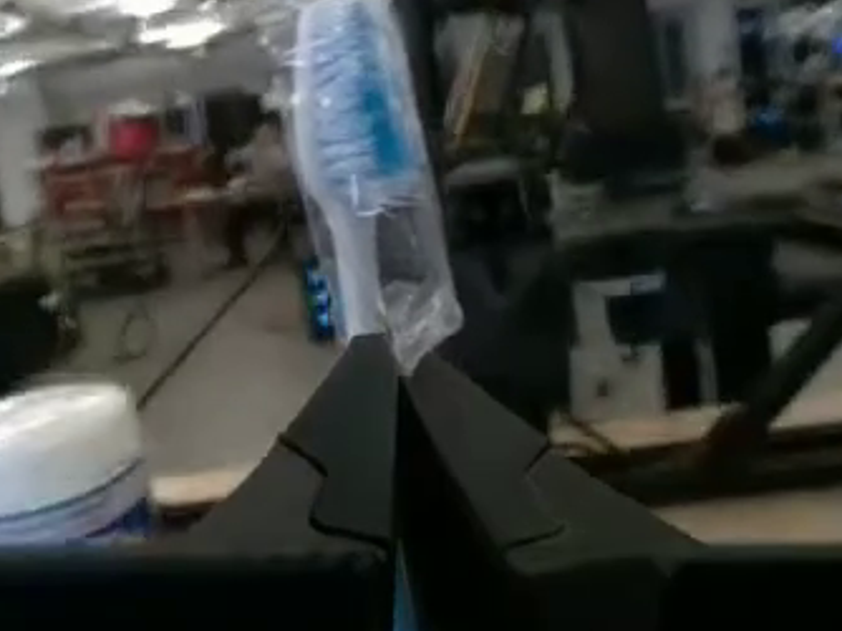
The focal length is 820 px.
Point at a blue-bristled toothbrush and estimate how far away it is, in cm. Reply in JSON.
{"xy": [361, 172], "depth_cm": 12.4}
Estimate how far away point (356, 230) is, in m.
0.12
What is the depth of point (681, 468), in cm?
63.1
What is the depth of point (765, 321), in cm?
97.8
